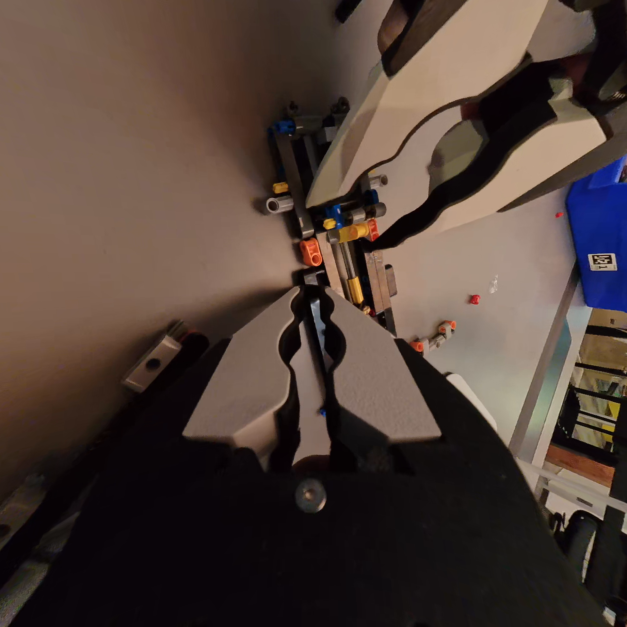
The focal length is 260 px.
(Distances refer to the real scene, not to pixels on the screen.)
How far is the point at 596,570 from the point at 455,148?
186.4 centimetres

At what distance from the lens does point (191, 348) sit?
111mm

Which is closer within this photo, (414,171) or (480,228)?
(414,171)

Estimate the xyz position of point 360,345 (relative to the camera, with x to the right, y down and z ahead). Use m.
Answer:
(0.016, 0.011, 0.092)

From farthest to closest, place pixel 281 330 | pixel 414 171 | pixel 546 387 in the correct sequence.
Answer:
1. pixel 546 387
2. pixel 414 171
3. pixel 281 330

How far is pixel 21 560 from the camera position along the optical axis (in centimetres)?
8.6

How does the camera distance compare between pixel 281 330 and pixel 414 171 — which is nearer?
pixel 281 330

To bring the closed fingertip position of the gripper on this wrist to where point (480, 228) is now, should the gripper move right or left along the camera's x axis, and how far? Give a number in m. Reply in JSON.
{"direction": "right", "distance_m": 0.168}

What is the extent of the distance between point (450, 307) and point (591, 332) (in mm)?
1824

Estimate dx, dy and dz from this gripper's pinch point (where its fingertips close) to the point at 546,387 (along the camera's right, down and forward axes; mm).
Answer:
(383, 137, 280)

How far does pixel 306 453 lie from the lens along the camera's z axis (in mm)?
169

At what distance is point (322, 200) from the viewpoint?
0.129 m

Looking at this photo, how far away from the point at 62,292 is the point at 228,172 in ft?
0.277

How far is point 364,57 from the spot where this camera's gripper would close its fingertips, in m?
0.149

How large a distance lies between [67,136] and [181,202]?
0.040 metres

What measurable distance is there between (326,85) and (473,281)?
0.712ft

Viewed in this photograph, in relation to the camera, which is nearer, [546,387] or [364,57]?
[364,57]

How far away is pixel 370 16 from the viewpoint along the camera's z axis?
16.4 cm

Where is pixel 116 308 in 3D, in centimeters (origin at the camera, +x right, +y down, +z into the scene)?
(-8.1, -0.2, 10.7)

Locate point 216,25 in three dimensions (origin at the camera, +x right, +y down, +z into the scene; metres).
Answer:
(-0.043, -0.129, 0.117)

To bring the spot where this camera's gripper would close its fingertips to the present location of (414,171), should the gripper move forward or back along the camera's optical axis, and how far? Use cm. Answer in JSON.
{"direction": "forward", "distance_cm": 4.9}

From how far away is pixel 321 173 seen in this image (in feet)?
0.392

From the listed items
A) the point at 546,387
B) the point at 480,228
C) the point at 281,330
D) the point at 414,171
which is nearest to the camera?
the point at 281,330

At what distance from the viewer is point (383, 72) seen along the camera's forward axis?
0.085m

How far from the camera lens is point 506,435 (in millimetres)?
353

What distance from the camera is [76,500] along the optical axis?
106mm

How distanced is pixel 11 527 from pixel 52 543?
1.09 inches
